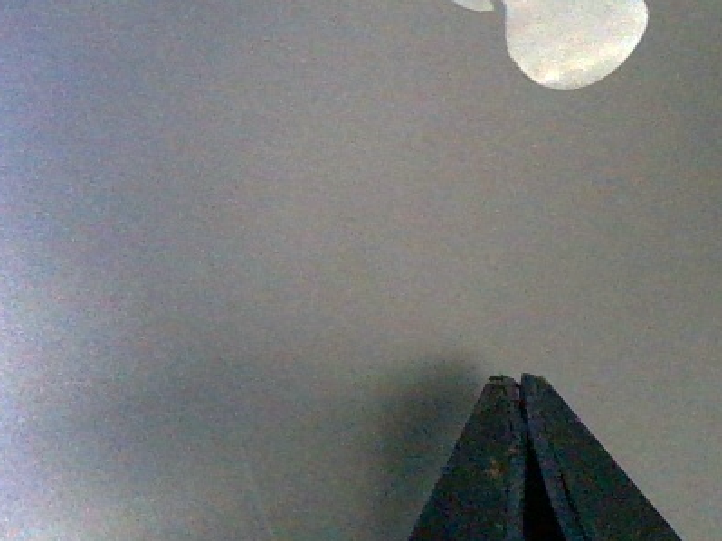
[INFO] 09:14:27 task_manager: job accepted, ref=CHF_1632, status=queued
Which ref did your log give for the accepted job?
CHF_1632
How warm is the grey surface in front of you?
I can't tell that from the photo
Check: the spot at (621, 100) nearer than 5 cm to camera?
no
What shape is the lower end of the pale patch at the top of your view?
Rounded, like a lobe
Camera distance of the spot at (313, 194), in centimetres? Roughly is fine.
10 cm
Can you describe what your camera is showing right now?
A dark, tapered gripper points up from the bottom edge in front of a smooth grey surface, with a pale, shiny, rounded shape at the top.
